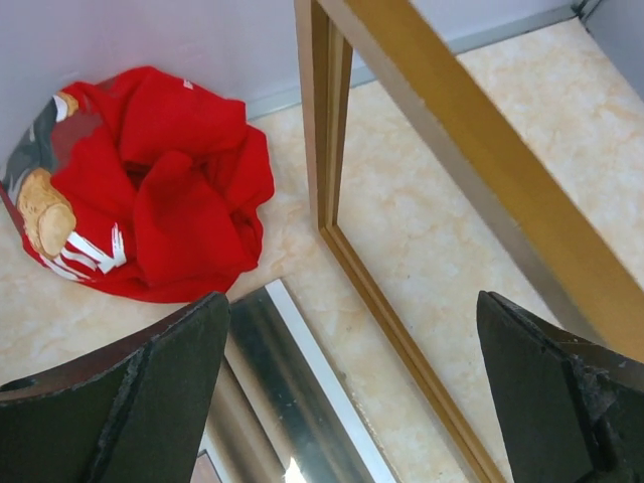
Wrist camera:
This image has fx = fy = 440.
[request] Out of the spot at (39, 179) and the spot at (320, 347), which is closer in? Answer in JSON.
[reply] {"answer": "spot at (39, 179)"}
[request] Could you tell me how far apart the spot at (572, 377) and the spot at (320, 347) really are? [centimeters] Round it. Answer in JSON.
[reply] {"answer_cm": 36}
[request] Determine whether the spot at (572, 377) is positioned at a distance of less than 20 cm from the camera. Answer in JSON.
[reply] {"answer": true}
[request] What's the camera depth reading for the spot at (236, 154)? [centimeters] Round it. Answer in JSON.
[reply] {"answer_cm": 45}
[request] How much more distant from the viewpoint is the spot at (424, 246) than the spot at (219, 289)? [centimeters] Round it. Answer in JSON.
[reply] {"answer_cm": 7}
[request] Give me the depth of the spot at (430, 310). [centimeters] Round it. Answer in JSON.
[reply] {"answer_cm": 46}
